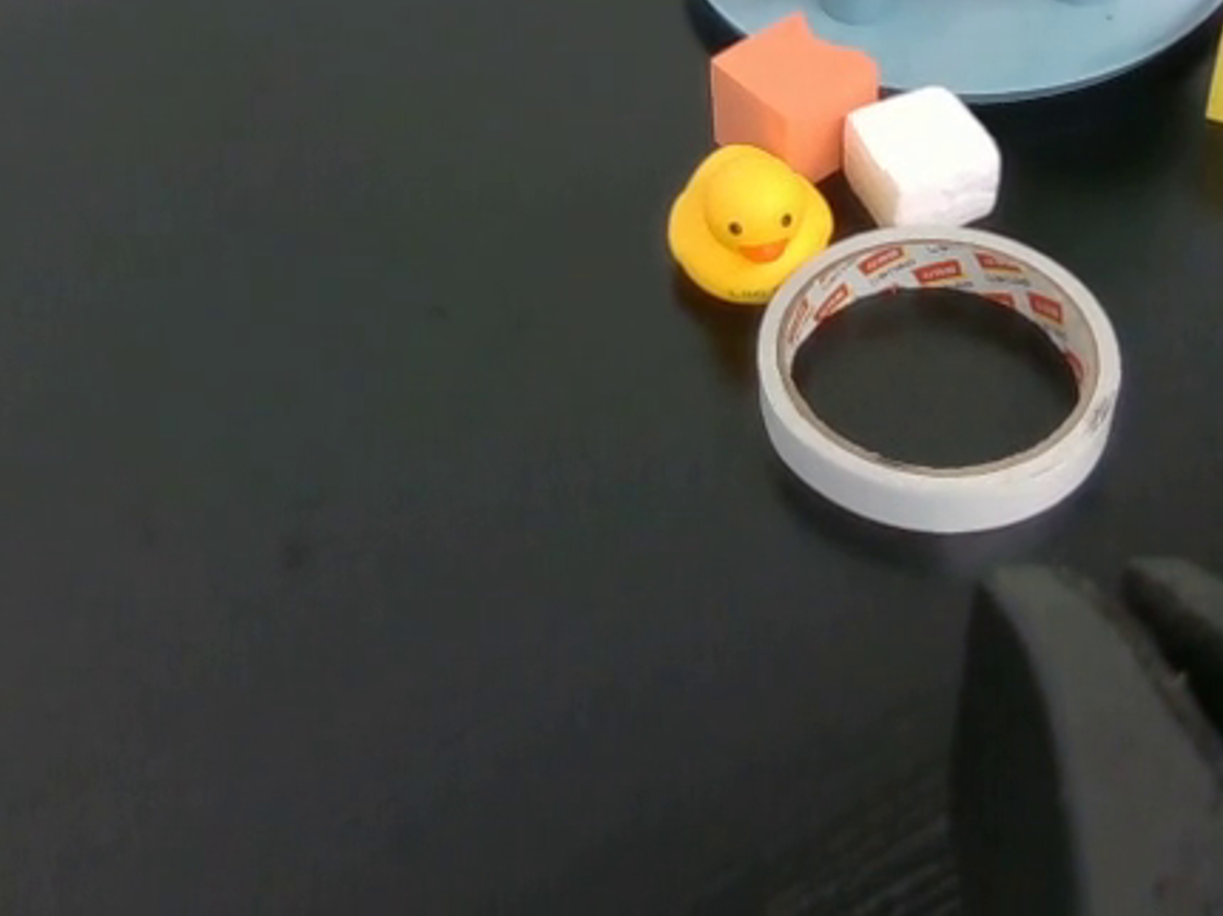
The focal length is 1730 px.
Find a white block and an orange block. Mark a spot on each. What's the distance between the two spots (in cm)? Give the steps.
White block: at (922, 160), depth: about 50.5 cm
Orange block: at (783, 83), depth: about 52.3 cm
Gap across the image: about 4.4 cm
Depth gap = 52.3 - 50.5 = 1.8 cm
Straight-line distance = sqrt(gap across the image^2 + depth gap^2) = sqrt(4.4^2 + 1.8^2) = 4.8 cm
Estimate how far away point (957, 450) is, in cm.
46.0
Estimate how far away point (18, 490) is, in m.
0.496
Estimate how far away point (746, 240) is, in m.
0.497
